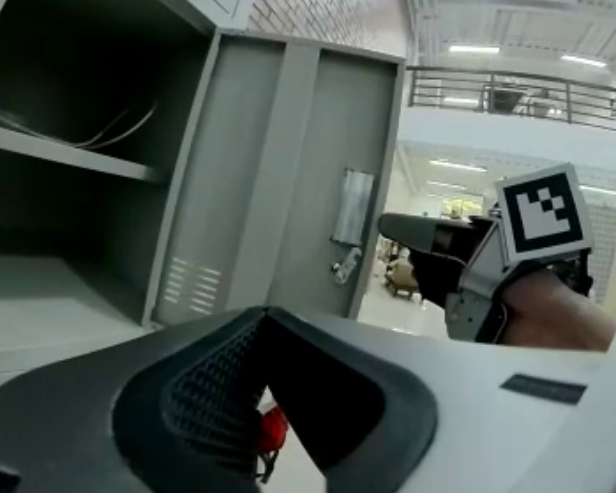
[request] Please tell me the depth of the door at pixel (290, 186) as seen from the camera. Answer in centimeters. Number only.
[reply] 28.9
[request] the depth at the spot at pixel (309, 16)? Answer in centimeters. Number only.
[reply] 109.2
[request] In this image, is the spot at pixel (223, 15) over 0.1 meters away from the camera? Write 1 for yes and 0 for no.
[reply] 1
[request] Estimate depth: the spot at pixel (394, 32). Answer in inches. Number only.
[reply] 117.8
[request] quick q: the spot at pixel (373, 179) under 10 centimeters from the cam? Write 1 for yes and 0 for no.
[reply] 0
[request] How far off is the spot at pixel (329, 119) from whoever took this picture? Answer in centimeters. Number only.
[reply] 27.9
